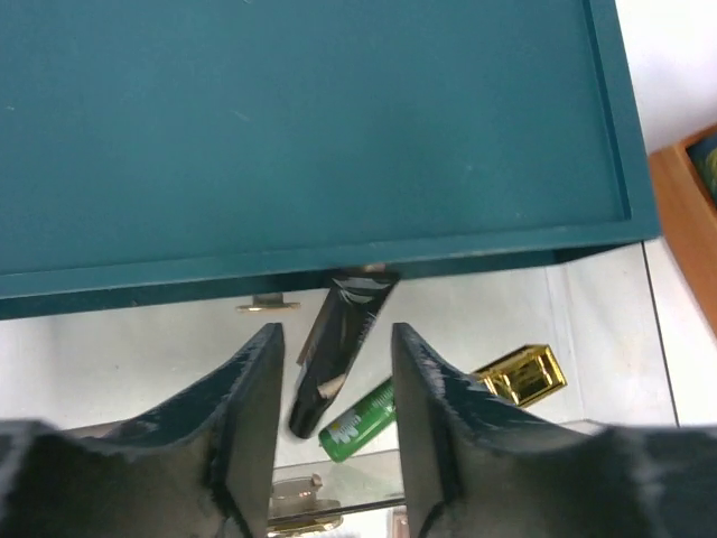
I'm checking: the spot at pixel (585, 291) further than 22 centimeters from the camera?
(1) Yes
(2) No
(1)
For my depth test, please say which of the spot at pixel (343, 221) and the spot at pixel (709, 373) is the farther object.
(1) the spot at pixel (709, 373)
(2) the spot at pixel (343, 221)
(1)
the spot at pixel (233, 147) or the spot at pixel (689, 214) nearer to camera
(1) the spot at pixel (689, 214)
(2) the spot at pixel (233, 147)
(2)
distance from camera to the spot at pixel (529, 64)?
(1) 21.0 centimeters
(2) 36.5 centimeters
(1)
